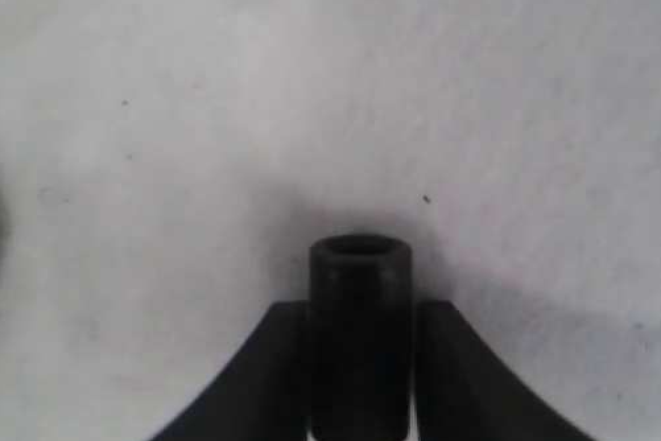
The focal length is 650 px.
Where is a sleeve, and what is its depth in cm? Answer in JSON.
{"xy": [359, 351], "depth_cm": 10.3}
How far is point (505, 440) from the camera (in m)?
0.073
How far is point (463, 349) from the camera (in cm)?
9.6
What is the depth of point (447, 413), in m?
0.089
